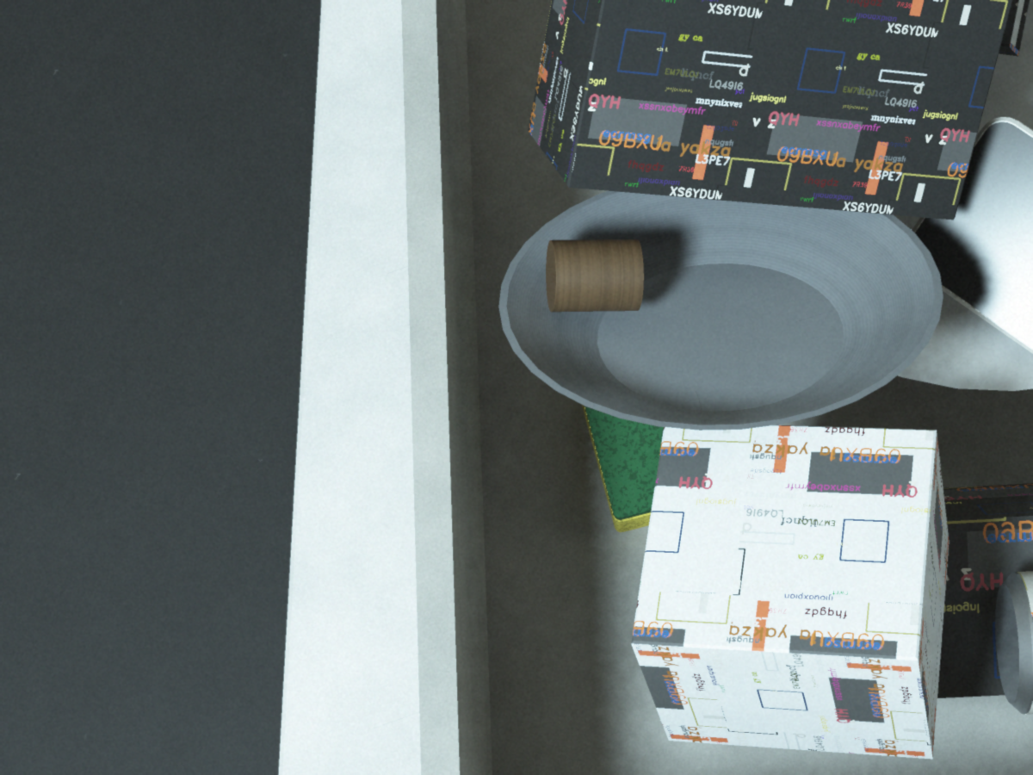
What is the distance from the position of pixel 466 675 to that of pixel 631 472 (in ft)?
0.504

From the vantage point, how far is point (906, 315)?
2.793 ft

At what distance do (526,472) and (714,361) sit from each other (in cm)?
15.2

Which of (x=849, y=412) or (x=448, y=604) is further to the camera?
(x=849, y=412)

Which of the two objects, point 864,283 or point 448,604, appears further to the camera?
point 864,283

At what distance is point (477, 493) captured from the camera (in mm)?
952

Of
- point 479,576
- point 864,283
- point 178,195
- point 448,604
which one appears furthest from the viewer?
point 178,195

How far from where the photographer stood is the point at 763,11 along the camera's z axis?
0.839m

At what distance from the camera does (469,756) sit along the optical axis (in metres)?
0.831

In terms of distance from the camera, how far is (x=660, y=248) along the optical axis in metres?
0.914

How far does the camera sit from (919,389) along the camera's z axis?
987mm

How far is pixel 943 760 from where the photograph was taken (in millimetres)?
938

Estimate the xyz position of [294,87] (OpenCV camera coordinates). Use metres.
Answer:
(-0.187, -0.253, 1.904)

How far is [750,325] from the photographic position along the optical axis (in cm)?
87.7

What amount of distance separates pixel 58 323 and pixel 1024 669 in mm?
1182

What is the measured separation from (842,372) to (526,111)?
0.258 meters

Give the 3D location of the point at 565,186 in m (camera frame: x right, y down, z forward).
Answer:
(0.022, -0.091, 1.027)
